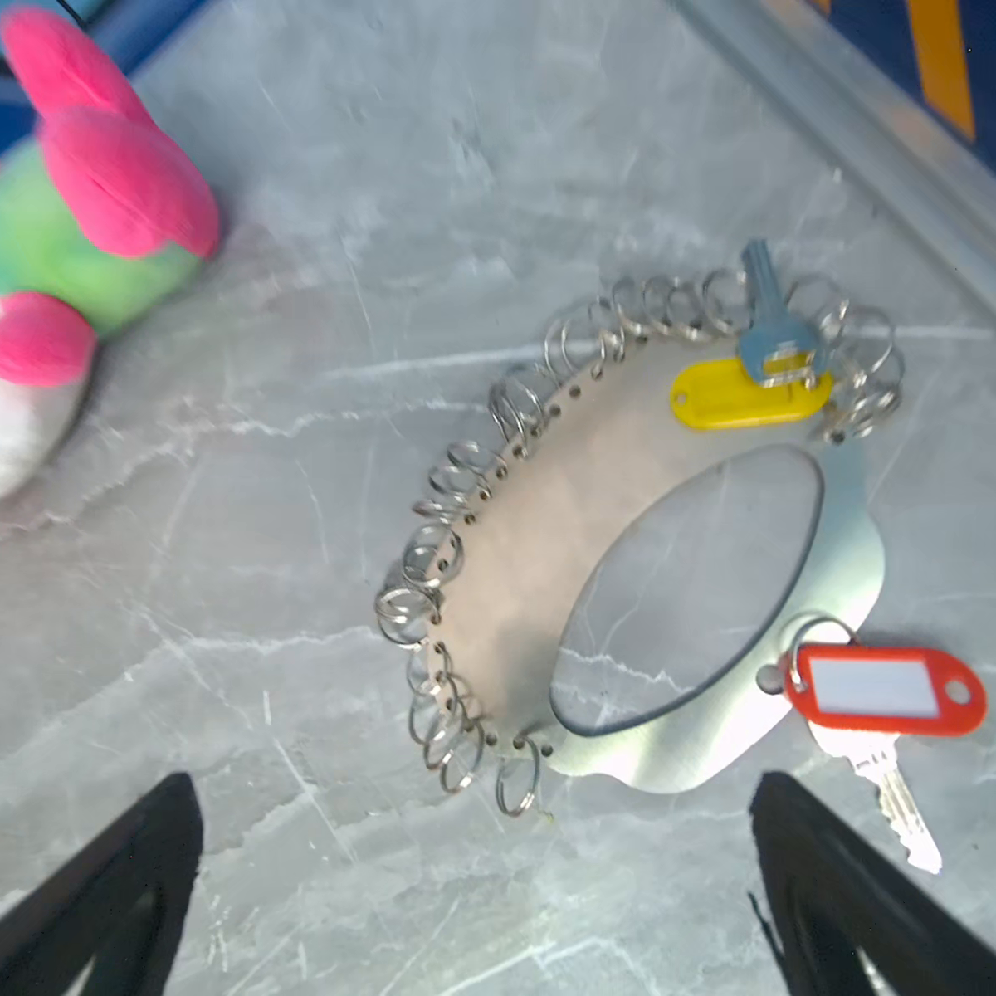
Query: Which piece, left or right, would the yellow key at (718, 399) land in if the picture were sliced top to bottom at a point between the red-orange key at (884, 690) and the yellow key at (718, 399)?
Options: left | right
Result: left
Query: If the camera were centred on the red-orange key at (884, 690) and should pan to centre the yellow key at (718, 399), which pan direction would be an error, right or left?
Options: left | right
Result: right
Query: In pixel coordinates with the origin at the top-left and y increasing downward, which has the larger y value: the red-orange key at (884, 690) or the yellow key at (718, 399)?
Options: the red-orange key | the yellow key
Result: the red-orange key
